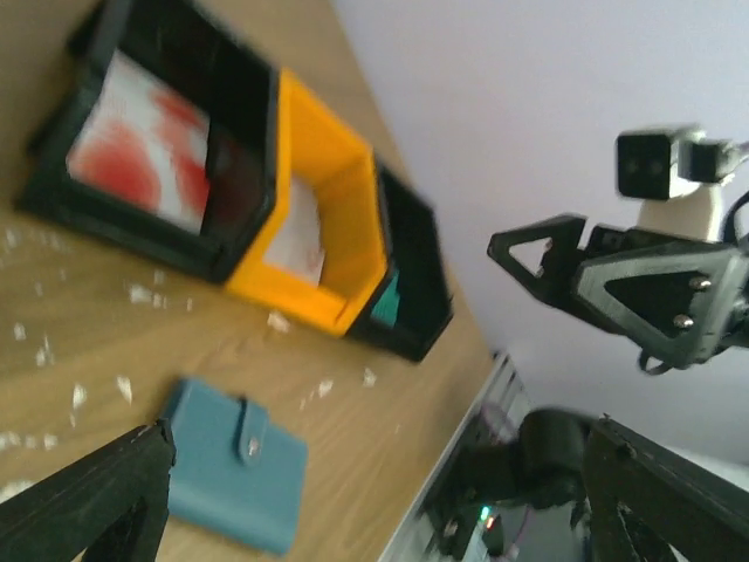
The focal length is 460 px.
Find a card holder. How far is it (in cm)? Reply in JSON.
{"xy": [238, 473], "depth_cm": 27.3}
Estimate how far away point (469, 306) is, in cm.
75.7
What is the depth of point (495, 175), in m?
0.717
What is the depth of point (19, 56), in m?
0.274
